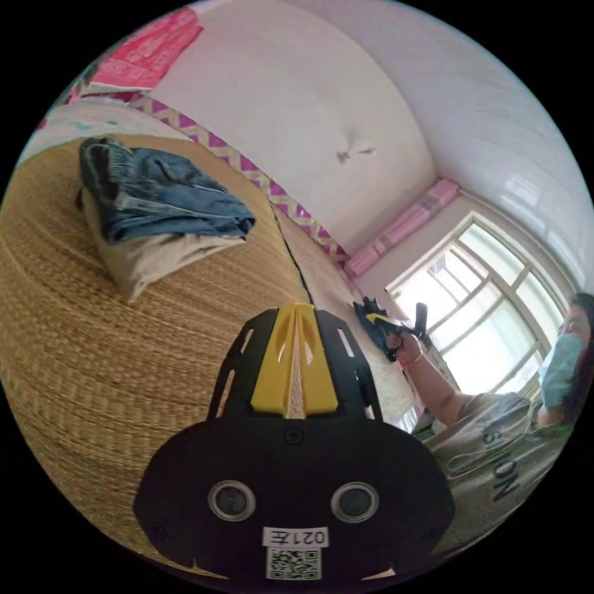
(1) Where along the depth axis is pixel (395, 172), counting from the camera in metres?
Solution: 2.75
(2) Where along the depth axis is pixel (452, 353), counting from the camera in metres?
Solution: 2.40
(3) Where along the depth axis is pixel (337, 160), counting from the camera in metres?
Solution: 2.55
